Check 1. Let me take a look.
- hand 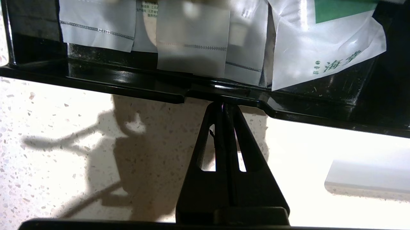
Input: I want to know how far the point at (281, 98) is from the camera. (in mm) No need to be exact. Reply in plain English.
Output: 135 mm or so.
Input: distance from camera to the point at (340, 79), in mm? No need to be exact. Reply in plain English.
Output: Somewhere near 142 mm.
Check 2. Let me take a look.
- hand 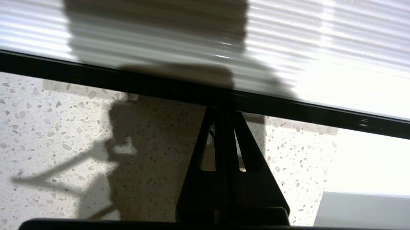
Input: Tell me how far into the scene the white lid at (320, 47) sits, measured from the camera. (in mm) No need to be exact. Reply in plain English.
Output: Roughly 85 mm.
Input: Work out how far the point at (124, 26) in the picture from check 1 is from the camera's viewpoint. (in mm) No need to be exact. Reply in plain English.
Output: Roughly 127 mm.
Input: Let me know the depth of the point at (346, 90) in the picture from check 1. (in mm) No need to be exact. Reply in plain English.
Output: Roughly 146 mm.
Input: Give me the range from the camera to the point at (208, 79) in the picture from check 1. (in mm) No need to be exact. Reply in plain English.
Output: Somewhere near 139 mm.
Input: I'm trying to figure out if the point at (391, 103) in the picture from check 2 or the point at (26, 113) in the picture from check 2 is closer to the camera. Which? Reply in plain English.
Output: The point at (391, 103) in the picture from check 2 is nearer.
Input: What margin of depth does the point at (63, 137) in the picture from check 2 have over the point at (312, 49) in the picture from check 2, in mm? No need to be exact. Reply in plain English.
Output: 67 mm farther.
